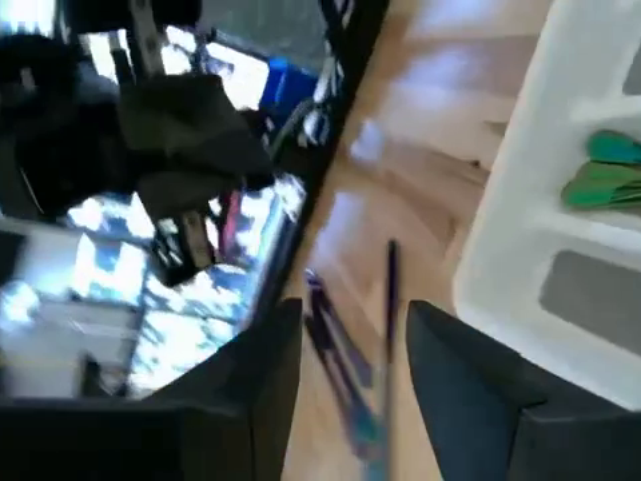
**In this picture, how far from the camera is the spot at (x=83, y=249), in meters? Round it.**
2.92 m

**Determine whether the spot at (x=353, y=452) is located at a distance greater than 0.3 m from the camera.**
yes

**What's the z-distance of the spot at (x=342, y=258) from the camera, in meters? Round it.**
0.51 m

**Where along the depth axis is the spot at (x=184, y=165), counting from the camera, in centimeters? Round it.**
23 cm

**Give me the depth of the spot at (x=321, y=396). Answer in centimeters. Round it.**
48 cm

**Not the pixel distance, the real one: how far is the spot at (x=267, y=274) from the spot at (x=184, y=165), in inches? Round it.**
19 in

